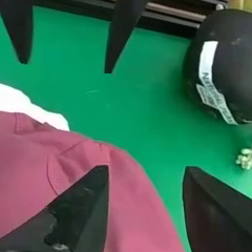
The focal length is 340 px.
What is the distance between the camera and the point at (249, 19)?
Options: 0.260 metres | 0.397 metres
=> 0.260 metres
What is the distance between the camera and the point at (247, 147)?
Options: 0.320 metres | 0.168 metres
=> 0.320 metres
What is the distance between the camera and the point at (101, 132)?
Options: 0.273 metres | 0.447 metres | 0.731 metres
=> 0.273 metres
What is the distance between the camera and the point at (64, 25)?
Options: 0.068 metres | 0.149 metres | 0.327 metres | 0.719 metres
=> 0.327 metres
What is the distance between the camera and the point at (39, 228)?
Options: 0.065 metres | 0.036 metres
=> 0.065 metres
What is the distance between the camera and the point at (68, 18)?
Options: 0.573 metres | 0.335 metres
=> 0.335 metres
